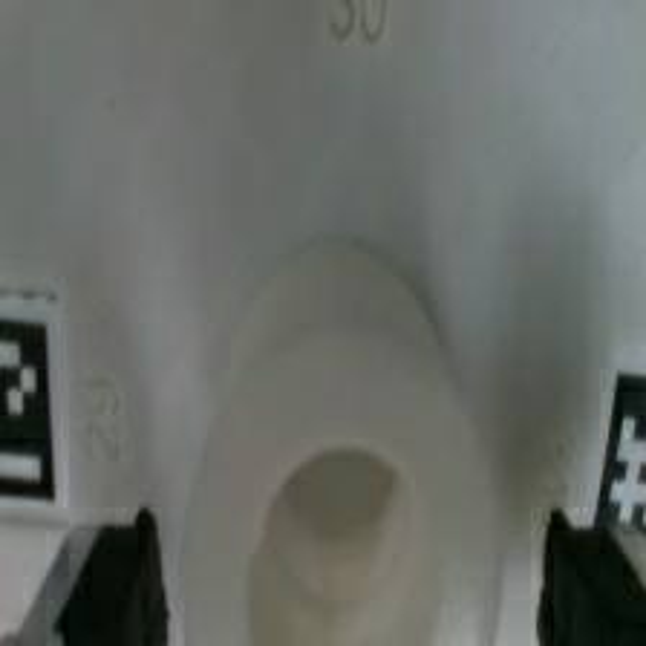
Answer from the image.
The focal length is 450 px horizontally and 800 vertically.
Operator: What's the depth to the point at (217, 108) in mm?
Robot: Approximately 76 mm.
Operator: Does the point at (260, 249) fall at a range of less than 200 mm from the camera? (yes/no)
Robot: Yes.
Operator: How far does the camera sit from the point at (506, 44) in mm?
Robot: Approximately 75 mm.
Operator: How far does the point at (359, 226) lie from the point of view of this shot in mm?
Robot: Approximately 80 mm.
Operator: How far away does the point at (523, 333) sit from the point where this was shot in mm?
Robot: Approximately 84 mm.
